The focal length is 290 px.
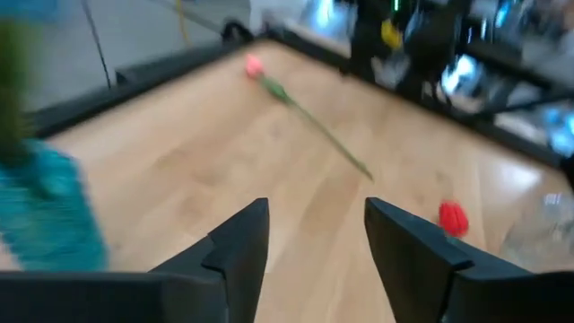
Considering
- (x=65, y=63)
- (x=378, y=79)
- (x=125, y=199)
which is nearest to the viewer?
(x=125, y=199)

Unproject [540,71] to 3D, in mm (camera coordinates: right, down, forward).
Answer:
(820, -305, 939)

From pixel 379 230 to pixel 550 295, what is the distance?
5.3 cm

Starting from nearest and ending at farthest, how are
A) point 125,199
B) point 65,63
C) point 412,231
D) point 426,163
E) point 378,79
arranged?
point 412,231
point 125,199
point 426,163
point 378,79
point 65,63

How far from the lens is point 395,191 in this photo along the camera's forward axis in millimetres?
430

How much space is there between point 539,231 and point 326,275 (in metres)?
0.285

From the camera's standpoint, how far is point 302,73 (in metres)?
0.633

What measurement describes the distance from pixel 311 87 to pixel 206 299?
1.901 ft

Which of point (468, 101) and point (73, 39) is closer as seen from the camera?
point (468, 101)

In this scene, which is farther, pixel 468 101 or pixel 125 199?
pixel 468 101

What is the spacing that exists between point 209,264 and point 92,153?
0.360 metres

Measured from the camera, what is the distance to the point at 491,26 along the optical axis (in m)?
1.045

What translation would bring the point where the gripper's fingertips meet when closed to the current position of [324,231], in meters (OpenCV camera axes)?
(0.032, 0.060, 0.238)

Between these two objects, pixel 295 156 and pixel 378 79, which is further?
pixel 378 79

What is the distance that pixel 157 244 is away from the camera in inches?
11.28

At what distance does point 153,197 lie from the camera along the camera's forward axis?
323 mm

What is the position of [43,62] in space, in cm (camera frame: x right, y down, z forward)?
(-162.2, -67.5, 189.6)

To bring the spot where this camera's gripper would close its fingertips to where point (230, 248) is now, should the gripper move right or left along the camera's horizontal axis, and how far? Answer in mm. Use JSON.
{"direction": "left", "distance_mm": 24}

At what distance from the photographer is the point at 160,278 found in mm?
36

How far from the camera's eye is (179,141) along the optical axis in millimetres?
395

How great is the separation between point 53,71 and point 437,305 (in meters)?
2.458

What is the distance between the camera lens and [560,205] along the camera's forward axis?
0.344m

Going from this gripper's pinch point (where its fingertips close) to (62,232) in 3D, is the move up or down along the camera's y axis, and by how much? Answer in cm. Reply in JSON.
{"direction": "down", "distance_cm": 2.7}

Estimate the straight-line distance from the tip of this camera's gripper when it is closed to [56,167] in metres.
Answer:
0.170

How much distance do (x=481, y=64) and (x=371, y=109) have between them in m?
0.692

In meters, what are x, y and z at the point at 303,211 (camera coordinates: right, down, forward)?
(0.018, 0.058, 0.361)

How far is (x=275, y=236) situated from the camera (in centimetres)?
32.6
